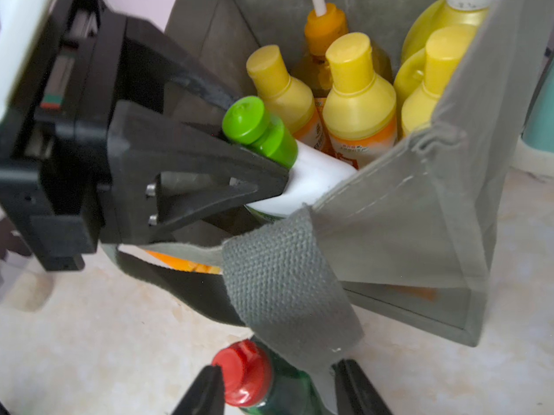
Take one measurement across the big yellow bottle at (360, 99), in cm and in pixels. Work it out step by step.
True size ≈ 5.0 cm
Opposite edges: (326, 101), (395, 99)
Size in pixels = sqrt((395 - 326)^2 + (101 - 99)^2) = 69 px
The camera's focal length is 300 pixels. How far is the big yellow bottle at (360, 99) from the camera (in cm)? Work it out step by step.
Depth = focal length * true size / size in pixels = 300 * 5.0 / 69 = 21.7 cm
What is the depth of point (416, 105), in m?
0.194
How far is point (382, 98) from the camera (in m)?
0.212
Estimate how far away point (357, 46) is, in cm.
19.3
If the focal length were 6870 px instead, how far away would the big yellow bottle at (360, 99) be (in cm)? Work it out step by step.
Depth = focal length * true size / size in pixels = 6870 * 5.0 / 69 = 497.8 cm
